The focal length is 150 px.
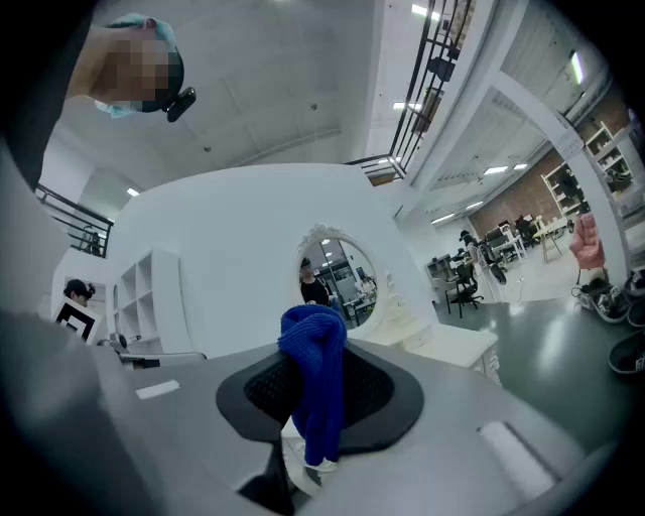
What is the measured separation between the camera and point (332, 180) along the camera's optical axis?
3.489ft

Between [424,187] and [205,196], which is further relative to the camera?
[424,187]

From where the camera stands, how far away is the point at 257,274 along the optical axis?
0.915 meters

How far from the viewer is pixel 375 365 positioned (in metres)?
0.064

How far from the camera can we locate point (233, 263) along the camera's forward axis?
95.3cm

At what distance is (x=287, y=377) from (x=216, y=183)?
167.3 cm

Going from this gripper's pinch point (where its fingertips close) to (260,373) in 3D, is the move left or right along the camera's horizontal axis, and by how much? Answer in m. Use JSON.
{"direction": "left", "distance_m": 0.021}

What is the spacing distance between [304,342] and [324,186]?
3.723 ft

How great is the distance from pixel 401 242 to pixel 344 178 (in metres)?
0.627

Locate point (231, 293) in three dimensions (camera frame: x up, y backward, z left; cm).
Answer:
(-21.8, -91.0, 60.2)

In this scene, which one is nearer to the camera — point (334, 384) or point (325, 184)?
point (334, 384)

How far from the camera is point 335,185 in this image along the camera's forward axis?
104.9cm

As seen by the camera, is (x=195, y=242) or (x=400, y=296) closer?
(x=400, y=296)

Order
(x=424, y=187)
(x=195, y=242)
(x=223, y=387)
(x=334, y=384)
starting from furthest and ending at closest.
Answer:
(x=424, y=187)
(x=195, y=242)
(x=334, y=384)
(x=223, y=387)

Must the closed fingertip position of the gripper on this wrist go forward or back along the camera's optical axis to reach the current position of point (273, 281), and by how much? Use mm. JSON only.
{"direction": "forward", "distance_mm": 787}

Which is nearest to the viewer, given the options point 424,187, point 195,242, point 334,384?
point 334,384

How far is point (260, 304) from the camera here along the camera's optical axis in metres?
0.871

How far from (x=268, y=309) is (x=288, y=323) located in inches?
33.88

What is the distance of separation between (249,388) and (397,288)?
2.996 feet

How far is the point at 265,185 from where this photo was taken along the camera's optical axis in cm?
109.4

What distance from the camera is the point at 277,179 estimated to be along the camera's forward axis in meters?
1.103

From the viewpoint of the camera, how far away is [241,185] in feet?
3.690

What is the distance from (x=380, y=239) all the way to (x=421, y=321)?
1.817 feet

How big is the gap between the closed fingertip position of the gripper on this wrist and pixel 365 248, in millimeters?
821

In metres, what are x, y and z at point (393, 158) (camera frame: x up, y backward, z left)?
(2.355, -2.940, -1.640)

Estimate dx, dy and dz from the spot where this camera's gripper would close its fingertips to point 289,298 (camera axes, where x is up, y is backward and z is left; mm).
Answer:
(-168, -756, 182)

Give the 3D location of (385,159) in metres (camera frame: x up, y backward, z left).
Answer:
(2.361, -3.025, -1.473)
